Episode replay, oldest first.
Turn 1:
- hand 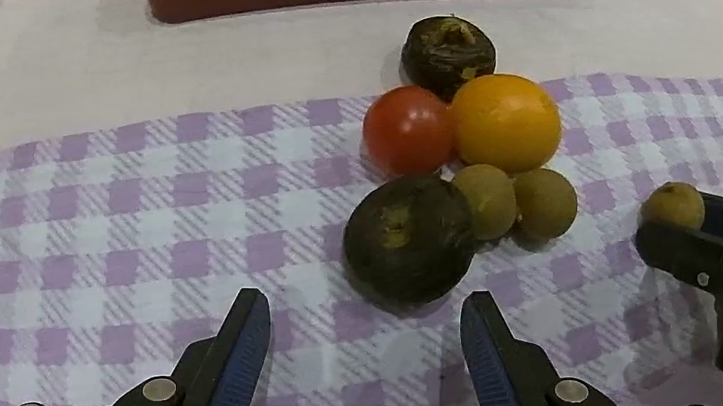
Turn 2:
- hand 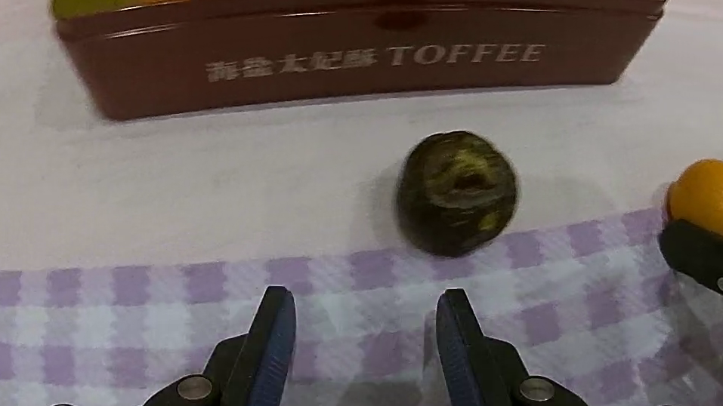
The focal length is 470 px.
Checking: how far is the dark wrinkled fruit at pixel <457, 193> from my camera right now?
About 13.1 cm.
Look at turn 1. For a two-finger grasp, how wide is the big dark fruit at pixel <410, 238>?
About 3.9 cm.
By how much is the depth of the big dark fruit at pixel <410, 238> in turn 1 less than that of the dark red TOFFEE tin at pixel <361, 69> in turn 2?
3.0 cm.
